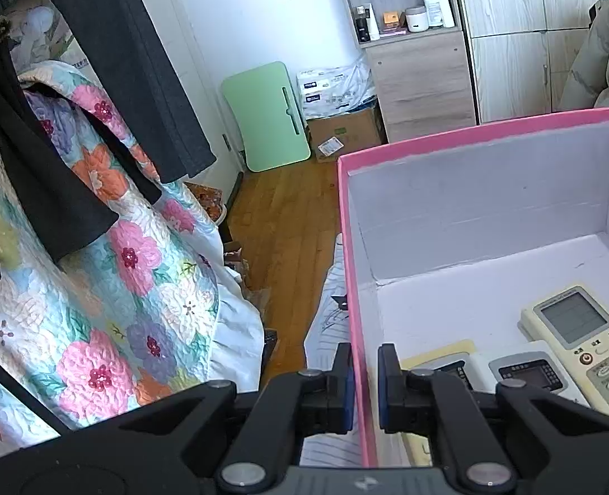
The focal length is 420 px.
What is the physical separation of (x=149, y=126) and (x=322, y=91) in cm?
135.7

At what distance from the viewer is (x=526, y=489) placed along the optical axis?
0.050 m

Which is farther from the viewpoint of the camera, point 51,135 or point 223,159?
point 223,159

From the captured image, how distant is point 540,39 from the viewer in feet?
4.866

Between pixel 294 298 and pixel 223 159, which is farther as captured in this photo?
pixel 223 159

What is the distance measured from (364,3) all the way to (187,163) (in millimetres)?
1475

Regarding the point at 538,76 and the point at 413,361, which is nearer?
the point at 413,361

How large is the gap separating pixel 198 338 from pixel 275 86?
158.7 centimetres

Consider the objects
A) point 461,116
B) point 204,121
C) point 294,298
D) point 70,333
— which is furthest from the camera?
point 204,121

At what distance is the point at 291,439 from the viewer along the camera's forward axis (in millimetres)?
74

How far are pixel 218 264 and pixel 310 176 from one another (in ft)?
3.733

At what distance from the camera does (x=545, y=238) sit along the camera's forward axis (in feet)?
0.899

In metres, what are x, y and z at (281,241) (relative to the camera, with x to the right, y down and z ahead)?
(-0.096, -0.025, 1.767)

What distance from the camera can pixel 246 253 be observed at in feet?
5.821

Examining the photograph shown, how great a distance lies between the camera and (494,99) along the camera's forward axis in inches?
67.70

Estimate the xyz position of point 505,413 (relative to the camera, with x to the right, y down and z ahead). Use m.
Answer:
(0.041, 0.035, 0.075)

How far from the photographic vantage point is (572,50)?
1474 mm

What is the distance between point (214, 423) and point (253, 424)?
0.033ft

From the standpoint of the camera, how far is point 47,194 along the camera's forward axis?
0.650 m

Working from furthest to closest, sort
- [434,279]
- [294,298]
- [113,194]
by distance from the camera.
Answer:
[294,298] > [113,194] > [434,279]

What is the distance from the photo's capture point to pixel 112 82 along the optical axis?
0.720m

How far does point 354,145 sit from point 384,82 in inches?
16.06

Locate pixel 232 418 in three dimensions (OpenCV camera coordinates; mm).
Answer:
(-17, 37, 85)
